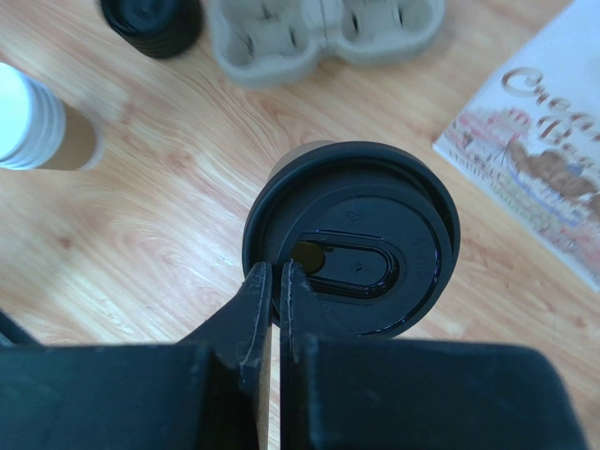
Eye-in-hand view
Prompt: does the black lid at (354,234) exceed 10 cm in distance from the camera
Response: Yes.

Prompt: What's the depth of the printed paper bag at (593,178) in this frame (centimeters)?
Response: 25.4 cm.

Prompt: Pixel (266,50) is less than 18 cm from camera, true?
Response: No.

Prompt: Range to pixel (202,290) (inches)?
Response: 17.3 in.

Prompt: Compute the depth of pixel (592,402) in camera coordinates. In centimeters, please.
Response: 40.3 cm.

